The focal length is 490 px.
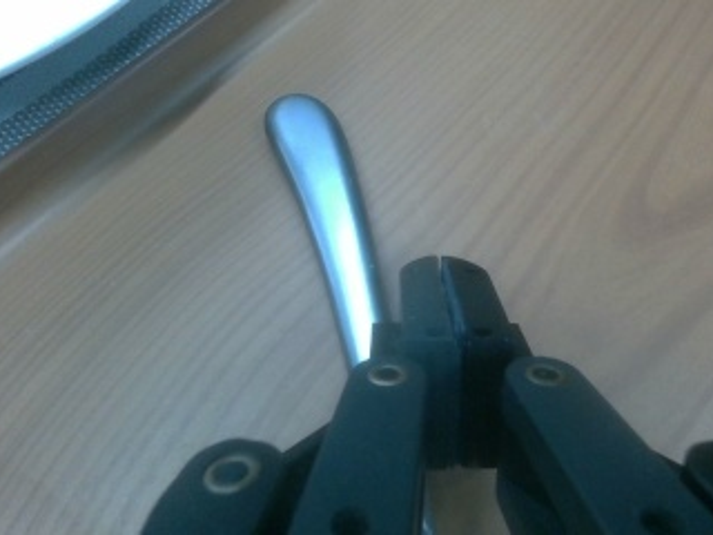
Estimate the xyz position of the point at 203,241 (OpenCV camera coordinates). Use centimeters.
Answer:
(-3.7, -0.6, 12.2)

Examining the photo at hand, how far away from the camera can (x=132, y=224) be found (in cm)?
12.3

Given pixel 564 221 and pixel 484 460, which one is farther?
pixel 564 221

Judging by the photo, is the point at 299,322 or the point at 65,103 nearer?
the point at 299,322

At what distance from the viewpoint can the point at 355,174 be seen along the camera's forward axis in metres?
0.127

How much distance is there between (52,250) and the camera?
0.121 meters

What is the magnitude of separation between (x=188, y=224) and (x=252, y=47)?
0.185 feet

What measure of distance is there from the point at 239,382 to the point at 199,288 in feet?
0.080

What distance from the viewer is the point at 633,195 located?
0.408 feet

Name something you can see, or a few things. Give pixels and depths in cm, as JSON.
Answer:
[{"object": "metal utensil handle", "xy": [326, 210], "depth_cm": 12.2}]

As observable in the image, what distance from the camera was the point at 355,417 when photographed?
0.203 ft

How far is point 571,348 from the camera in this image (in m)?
0.111

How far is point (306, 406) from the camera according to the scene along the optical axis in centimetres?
10.8

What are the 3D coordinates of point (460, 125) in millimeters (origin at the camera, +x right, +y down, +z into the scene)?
(29, -39, 132)

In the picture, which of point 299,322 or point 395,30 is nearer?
point 299,322

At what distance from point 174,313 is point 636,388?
109 mm

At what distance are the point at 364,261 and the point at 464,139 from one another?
4.6 centimetres

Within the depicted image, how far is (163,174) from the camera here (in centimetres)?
12.8
